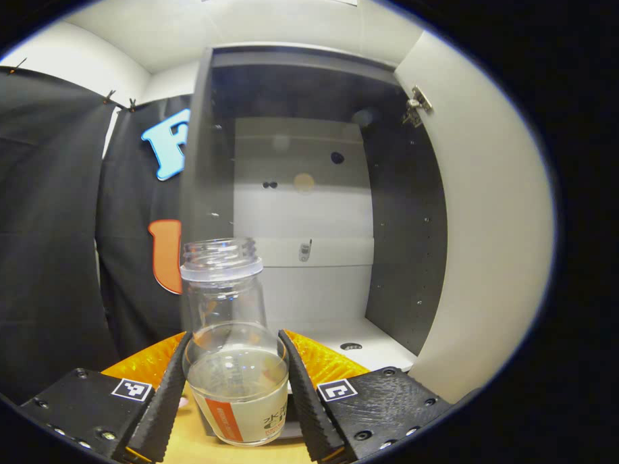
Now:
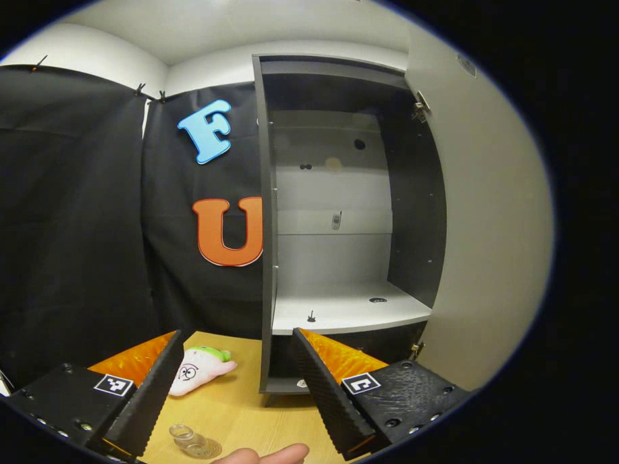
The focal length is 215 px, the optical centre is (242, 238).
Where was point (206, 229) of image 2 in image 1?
[162, 253]
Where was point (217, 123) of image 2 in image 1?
[182, 134]
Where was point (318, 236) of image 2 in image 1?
[282, 268]
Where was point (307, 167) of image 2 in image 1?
[272, 186]
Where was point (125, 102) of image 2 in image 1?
[93, 109]
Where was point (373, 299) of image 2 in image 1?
[345, 345]
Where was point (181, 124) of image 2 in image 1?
[146, 135]
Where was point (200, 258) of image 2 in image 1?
[154, 283]
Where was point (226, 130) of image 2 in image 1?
[191, 142]
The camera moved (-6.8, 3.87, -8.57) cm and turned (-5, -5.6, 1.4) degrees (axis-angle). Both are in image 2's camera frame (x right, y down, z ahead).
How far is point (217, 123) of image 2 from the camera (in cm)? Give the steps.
In image 1: (182, 134)
Lens distortion: too large to triangulate
Depth by eye: about 79.5 cm
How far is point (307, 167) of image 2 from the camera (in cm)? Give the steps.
In image 1: (272, 186)
Lens distortion: too large to triangulate
Depth by eye: about 53.5 cm
